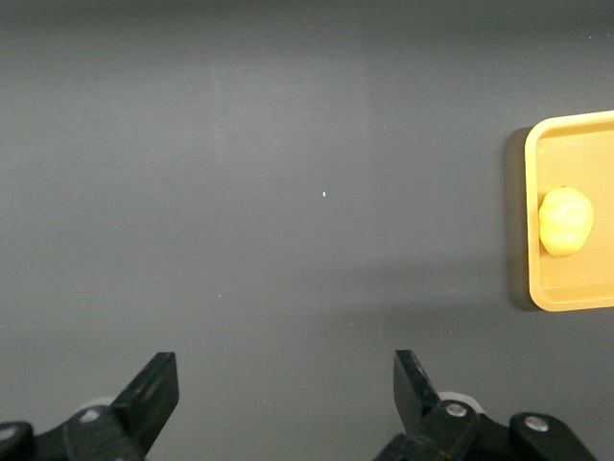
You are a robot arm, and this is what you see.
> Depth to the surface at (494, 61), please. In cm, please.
roughly 49.8cm
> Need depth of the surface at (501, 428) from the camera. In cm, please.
roughly 10.4cm
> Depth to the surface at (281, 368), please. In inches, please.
roughly 22.6in
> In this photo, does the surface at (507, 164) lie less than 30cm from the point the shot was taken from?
no
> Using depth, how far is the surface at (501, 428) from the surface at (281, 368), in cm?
roughly 50.3cm
